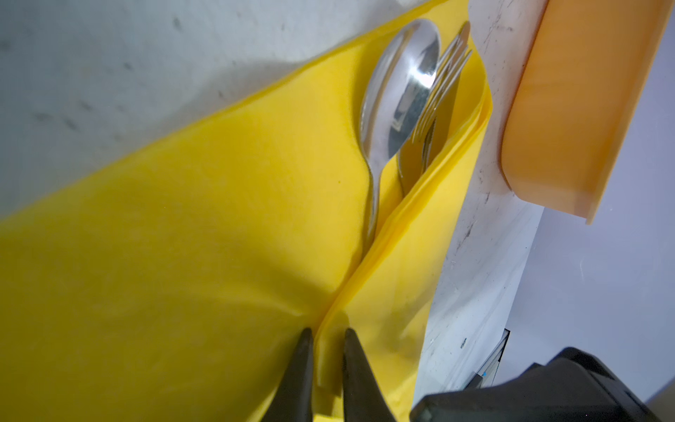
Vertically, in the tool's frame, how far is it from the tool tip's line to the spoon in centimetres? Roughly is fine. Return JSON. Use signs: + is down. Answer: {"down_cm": -9}
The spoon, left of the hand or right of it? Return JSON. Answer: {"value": "right"}
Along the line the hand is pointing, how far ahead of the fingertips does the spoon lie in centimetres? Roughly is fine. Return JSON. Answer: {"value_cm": 2}
